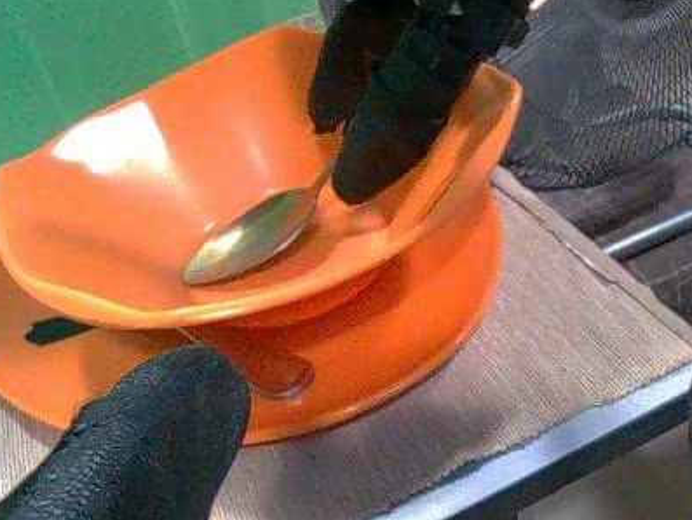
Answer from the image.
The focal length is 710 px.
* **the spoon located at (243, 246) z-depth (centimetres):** 28.8
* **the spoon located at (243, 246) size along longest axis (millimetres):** 63
